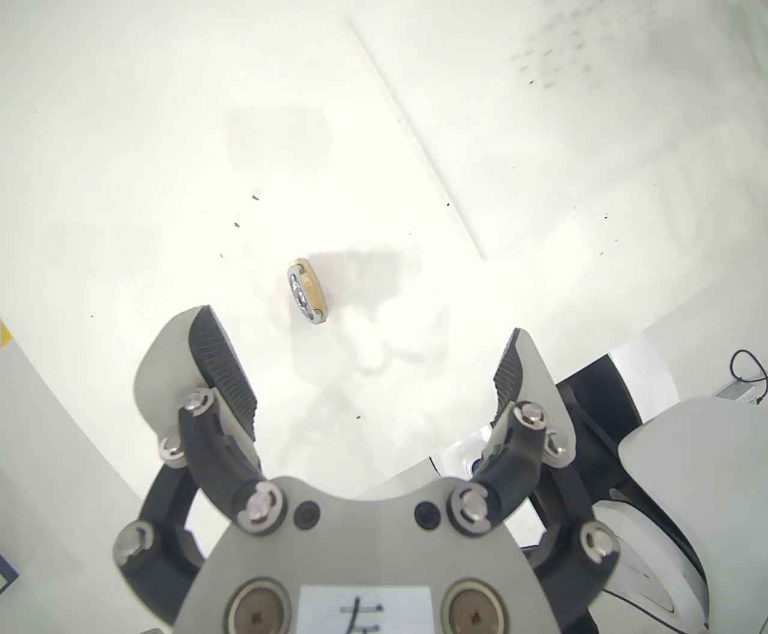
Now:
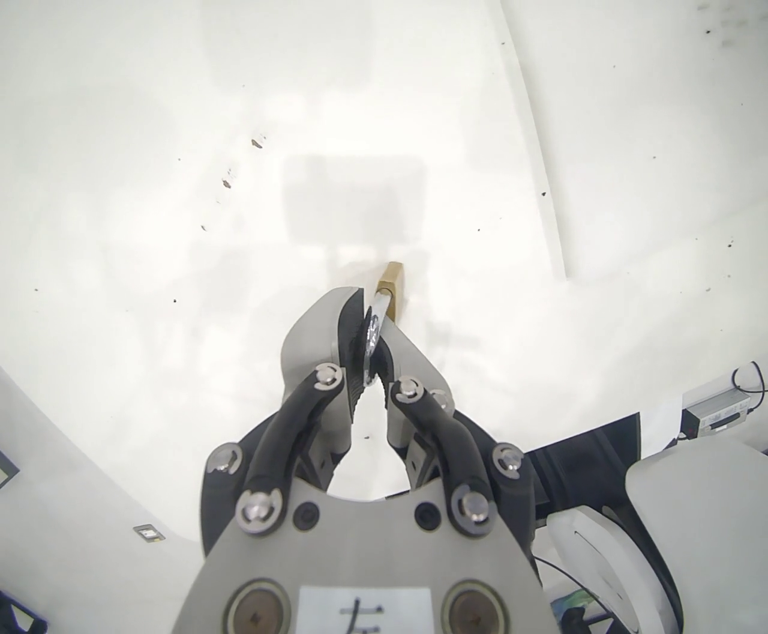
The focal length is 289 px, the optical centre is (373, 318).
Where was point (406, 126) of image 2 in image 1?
[345, 172]
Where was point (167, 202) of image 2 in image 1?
[190, 239]
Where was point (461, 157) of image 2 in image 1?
[383, 186]
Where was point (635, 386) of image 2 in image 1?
[572, 340]
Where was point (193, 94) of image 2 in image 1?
[208, 170]
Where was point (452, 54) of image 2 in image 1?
[365, 127]
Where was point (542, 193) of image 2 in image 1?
[444, 200]
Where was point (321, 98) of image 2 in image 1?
[289, 163]
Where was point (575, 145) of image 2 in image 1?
[458, 167]
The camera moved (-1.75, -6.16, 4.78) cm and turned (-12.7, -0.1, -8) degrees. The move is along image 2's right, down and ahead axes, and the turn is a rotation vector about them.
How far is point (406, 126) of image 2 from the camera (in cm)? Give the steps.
In image 1: (345, 172)
Lens distortion: small
With the camera's turn undone = (345, 172) rotated by (12.7, 0.1, 8) degrees = (370, 77)
Disparity in y = 77 - 126 = -49 px
Pixels from centre = 77 - 318 = -241 px
Depth = (focal length · move down - pixels from centre · move ahead) / disparity = (289 · (-6.16) - (-241) · 4.78) / (-49) = (-1780.24 - (-1151.98)) / (-49) = -628.26 / (-49) = 12.8 cm
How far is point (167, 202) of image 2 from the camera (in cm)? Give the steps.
In image 1: (190, 239)
Lens distortion: too large to triangulate
Depth by eye ≈ 14.1 cm
